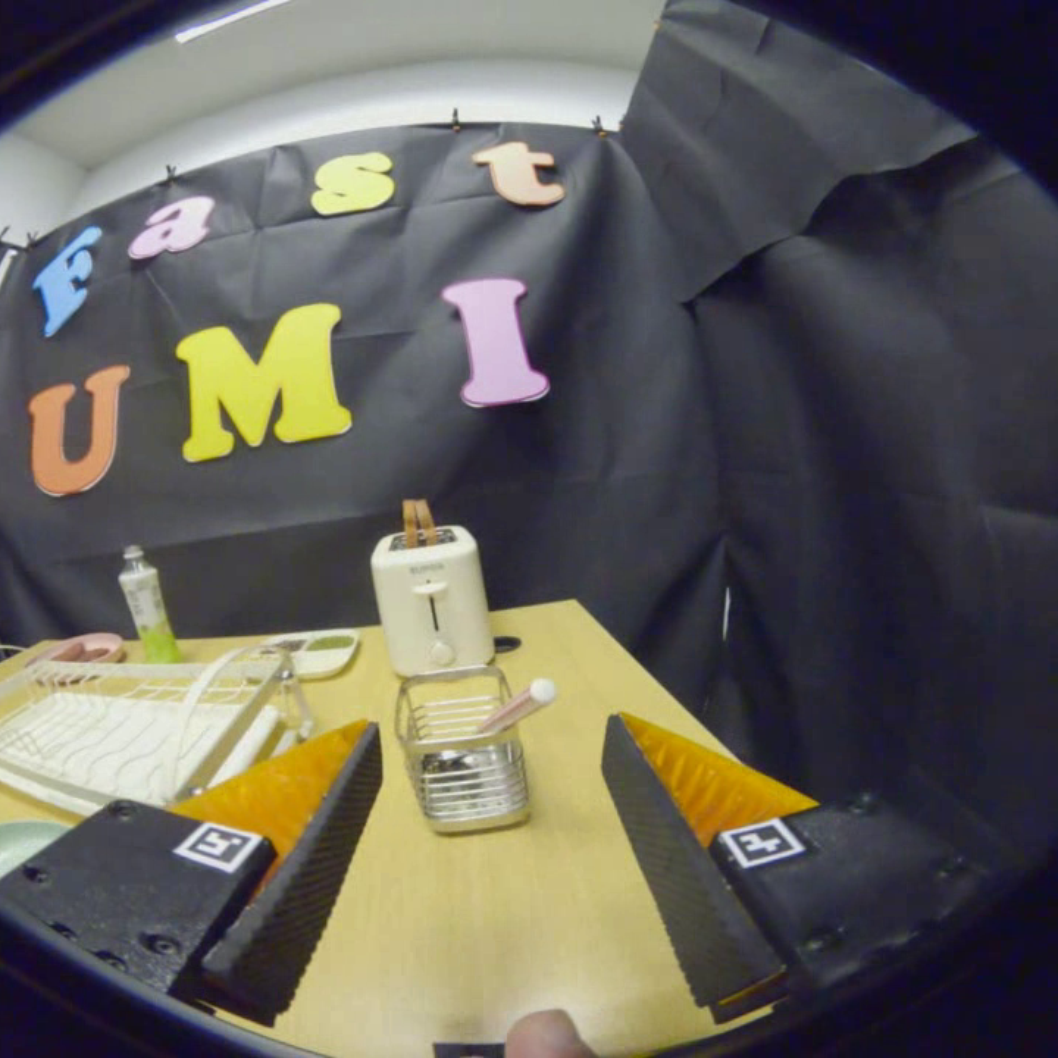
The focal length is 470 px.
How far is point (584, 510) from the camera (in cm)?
89.1
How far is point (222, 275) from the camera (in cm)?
72.3
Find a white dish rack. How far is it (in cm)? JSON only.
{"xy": [140, 729], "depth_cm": 32.9}
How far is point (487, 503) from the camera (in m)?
0.86
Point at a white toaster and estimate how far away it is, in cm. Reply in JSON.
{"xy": [428, 578], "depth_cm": 50.1}
